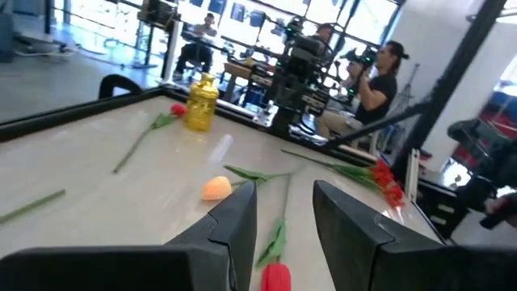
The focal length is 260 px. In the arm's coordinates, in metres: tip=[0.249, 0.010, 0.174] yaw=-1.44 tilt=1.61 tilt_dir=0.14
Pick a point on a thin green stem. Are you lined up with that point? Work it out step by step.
Thin green stem: pixel (40, 202)
Going straight down, the gripper lands: below the picture
Gap right in the picture ~ -0.209 m
Gap up in the picture ~ 0.156 m
Picture right, in the arm's axes = (cos(yaw), sin(yaw)) = (cos(-1.44), sin(-1.44)) = (0.130, -0.991)
Picture up, in the arm's axes = (-sin(yaw), cos(yaw)) = (0.991, 0.130)
Move = gap right * picture right + gap up * picture up = -0.209 * (0.130, -0.991) + 0.156 * (0.991, 0.130) = (0.127, 0.227) m
New position = tip + move = (0.249, 0.010) + (0.127, 0.227) = (0.376, 0.237) m
Length of the move = sqrt(0.127**2 + 0.227**2) = 0.260 m
Lined up (within 0.02 m)? 0.260 >= 0.02, so no
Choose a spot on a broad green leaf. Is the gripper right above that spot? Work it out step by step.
Broad green leaf: pixel (270, 255)
Going straight down, the gripper lands: below the picture
Gap right in the picture ~ 0.059 m
Gap up in the picture ~ 0.171 m
Picture right, in the arm's axes = (cos(yaw), sin(yaw)) = (cos(-1.44), sin(-1.44)) = (0.130, -0.991)
Picture up, in the arm's axes = (-sin(yaw), cos(yaw)) = (0.991, 0.130)
Move = gap right * picture right + gap up * picture up = 0.059 * (0.130, -0.991) + 0.171 * (0.991, 0.130) = (0.177, -0.036) m
New position = tip + move = (0.249, 0.010) + (0.177, -0.036) = (0.426, -0.026) m
Length of the move = sqrt(0.177**2 + (-0.036)**2) = 0.181 m
Lined up (within 0.02 m)? 0.181 >= 0.02, so no
